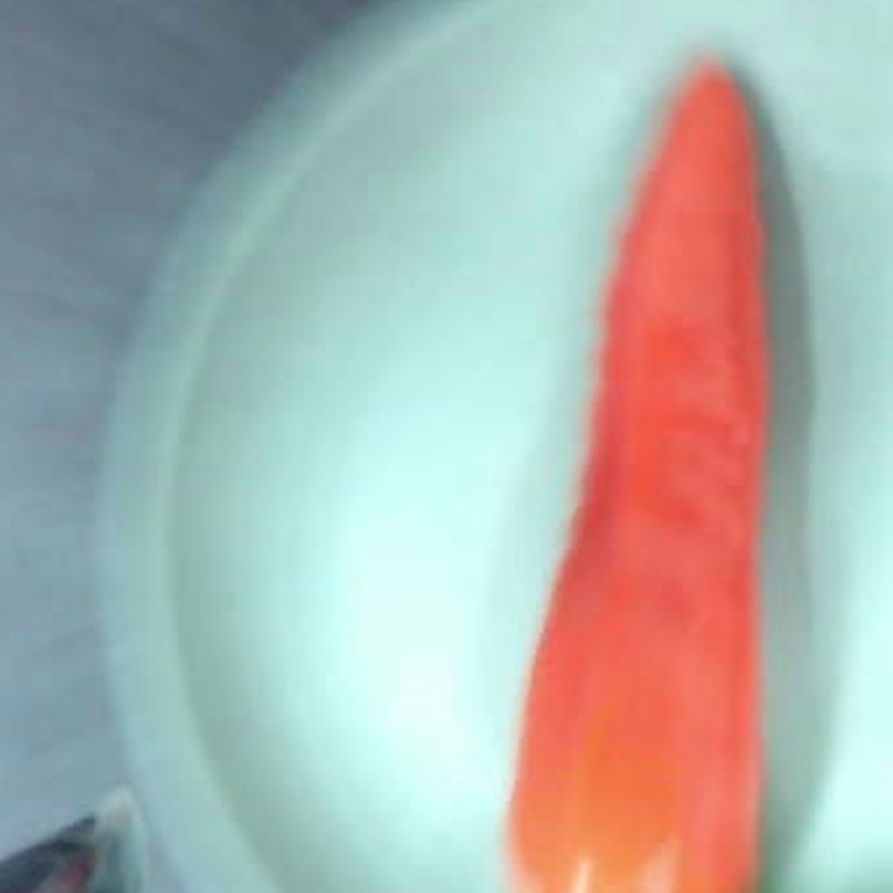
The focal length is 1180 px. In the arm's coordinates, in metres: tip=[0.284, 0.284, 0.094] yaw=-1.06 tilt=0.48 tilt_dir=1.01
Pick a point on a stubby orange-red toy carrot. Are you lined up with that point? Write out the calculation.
Stubby orange-red toy carrot: at (631, 828)
Going straight down, the gripper lands at: (623, 795)
Offset right in the image ≈ 0.001 m
Offset up in the image ≈ -0.005 m
Image right, in the arm's axes = (cos(yaw), sin(yaw)) = (cos(-1.06), sin(-1.06)) = (0.489, -0.872)
Image up, in the arm's axes = (-sin(yaw), cos(yaw)) = (0.872, 0.489)
Move = offset right × image right + offset up × image up = 0.001 × (0.489, -0.872) + (-0.005) × (0.872, 0.489) = (-0.004, -0.003) m
New position = tip + move = (0.284, 0.284) + (-0.004, -0.003) = (0.280, 0.281) m
Length of the move = √((-0.004)² + (-0.003)²) = 0.005 m
Lined up (within 0.02 m)? 0.005 < 0.02, so yes
